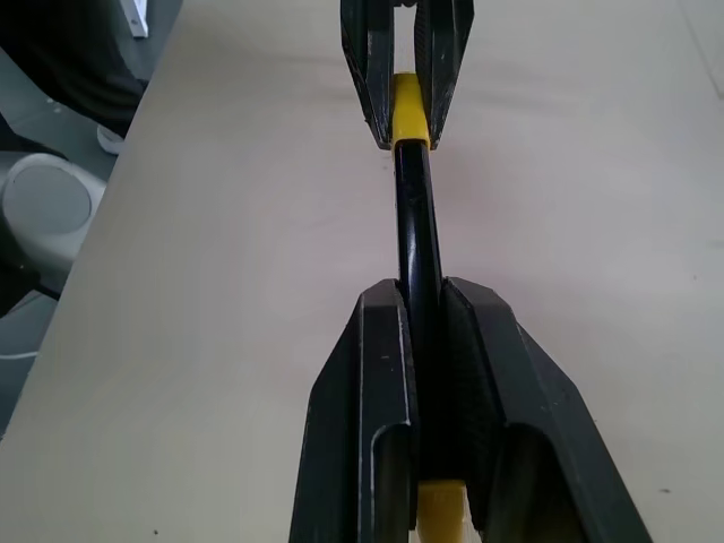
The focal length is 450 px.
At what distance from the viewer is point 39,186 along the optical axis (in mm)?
365

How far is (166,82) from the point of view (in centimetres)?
26.6

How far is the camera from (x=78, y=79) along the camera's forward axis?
923 mm

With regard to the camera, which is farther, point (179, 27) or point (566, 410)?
point (179, 27)

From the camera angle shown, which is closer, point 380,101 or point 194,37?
point 380,101

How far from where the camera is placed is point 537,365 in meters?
0.064

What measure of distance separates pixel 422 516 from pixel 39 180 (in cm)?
41.5

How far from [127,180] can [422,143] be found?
0.181m

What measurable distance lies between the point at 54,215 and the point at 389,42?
371 millimetres

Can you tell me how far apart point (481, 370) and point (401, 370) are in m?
0.012

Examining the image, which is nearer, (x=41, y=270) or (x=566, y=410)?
(x=566, y=410)

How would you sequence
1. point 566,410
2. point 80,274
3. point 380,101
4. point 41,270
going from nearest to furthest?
point 566,410
point 380,101
point 80,274
point 41,270

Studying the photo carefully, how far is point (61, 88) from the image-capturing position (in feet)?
3.042

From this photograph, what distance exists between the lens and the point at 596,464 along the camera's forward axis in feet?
0.182

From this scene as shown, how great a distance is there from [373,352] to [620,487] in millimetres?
35

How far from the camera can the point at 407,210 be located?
104 mm

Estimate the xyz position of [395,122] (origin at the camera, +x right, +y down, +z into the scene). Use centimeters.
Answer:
(1.0, -4.0, 11.9)

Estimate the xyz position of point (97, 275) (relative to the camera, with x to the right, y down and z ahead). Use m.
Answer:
(-0.121, 0.002, 0.207)

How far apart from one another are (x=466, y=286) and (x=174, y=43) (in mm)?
280

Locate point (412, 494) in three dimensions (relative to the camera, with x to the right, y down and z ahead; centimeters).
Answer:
(0.8, 3.1, 6.1)

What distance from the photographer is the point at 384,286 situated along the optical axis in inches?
3.49

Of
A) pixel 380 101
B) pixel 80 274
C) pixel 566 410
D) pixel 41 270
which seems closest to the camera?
pixel 566 410

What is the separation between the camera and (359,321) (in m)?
0.074
